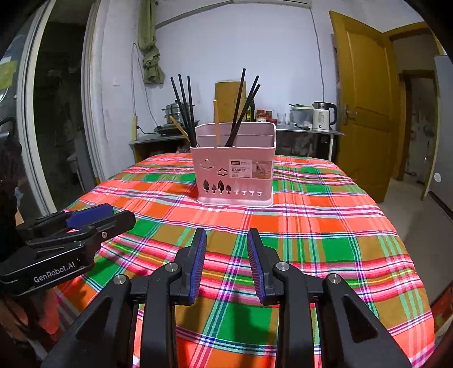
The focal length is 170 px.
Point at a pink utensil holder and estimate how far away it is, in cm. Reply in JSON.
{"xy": [235, 175], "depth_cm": 29.7}
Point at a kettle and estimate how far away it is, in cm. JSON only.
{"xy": [321, 113], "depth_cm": 109.8}
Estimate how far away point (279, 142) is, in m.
1.592
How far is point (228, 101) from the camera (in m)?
1.547
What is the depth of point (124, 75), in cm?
111.9
